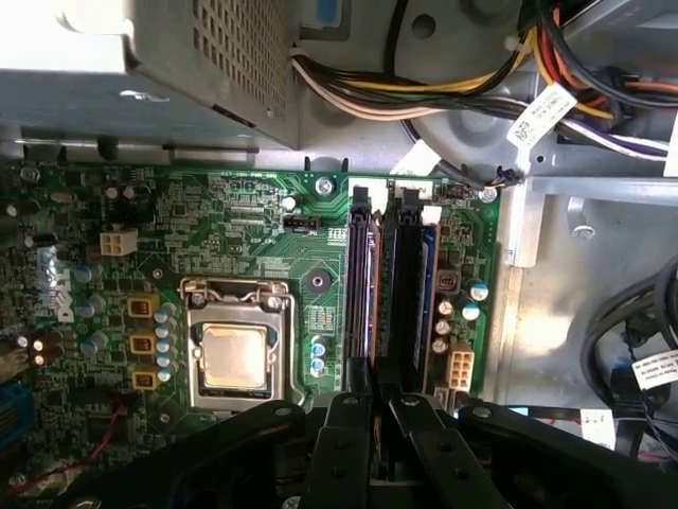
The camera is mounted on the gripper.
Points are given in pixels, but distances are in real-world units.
point-to-point distance point column 119, row 154–point column 386, row 132:
12.3 centimeters
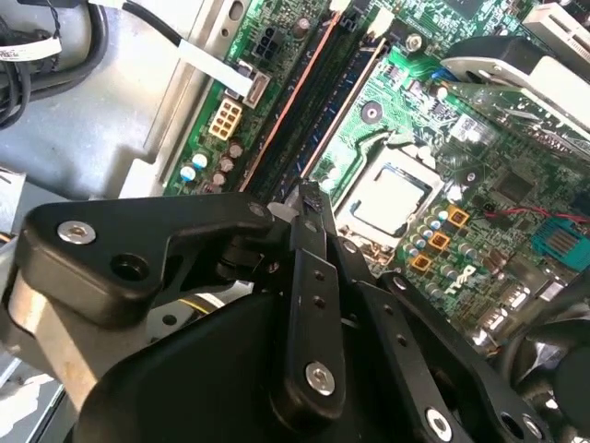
point-to-point distance point column 421, row 279–point column 145, row 153:
19.5 centimeters
